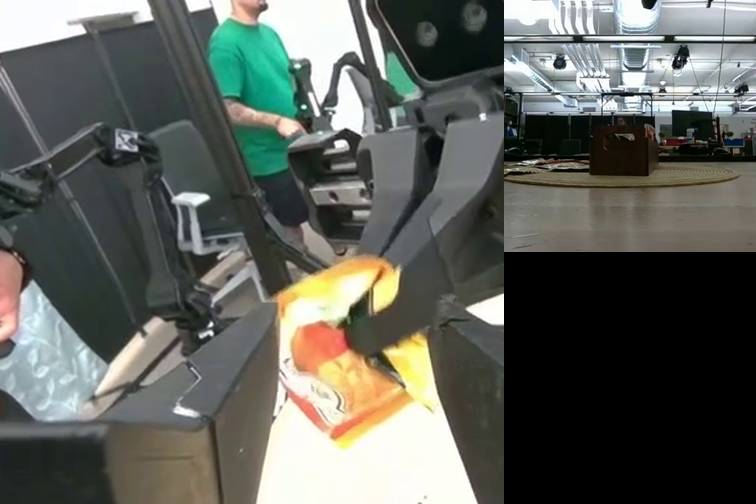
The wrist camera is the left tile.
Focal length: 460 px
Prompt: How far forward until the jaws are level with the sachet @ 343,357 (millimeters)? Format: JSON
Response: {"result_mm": 8}

